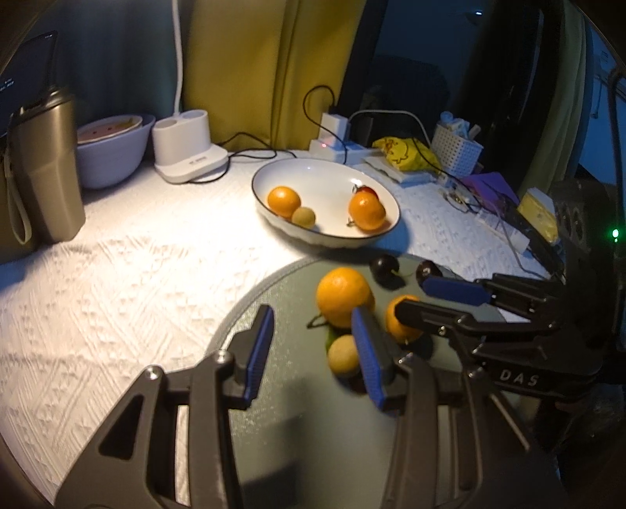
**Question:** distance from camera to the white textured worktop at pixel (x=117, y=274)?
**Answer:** 16.0 centimetres

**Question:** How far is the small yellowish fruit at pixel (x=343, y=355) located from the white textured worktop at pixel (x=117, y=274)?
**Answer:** 19.6 centimetres

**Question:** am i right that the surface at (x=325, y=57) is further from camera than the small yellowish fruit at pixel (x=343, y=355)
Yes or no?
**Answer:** yes

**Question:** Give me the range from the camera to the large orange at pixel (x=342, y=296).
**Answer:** 15.0 centimetres

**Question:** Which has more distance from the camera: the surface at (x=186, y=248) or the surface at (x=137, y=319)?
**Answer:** the surface at (x=186, y=248)

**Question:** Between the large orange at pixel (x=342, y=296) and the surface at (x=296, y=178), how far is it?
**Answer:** 21.5 centimetres

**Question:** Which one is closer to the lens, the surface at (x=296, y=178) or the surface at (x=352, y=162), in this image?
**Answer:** the surface at (x=296, y=178)

